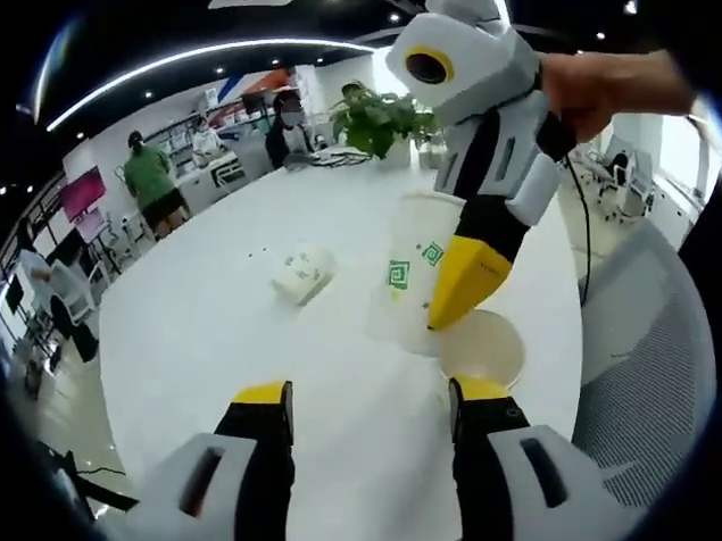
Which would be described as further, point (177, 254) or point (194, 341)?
point (177, 254)

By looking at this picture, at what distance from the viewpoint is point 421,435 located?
0.625 feet

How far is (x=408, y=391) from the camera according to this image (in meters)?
0.230

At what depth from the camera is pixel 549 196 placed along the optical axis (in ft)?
0.254

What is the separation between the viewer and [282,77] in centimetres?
439.6

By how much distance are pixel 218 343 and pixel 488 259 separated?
0.366 m

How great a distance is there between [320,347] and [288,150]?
5.160 ft

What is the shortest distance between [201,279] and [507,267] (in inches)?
21.61

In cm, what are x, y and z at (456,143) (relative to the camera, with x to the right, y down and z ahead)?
(6.0, -8.1, 13.0)

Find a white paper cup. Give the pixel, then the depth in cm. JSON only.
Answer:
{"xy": [413, 271], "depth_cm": 12.3}

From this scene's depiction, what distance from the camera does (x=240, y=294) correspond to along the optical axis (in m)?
0.391

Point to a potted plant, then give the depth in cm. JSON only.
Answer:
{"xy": [379, 117], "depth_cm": 62.8}

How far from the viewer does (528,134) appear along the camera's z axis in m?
0.075

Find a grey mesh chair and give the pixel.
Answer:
[646, 373]

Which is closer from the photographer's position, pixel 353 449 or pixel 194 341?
pixel 353 449

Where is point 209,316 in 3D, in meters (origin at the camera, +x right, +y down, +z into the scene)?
(-0.265, 0.080, 0.357)

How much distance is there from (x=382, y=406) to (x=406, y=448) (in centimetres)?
5.4

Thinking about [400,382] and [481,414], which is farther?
[400,382]

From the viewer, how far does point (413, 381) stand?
0.239 meters

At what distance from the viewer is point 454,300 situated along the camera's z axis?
10.4 centimetres

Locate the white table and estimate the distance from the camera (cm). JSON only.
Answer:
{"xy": [191, 339], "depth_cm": 32.1}
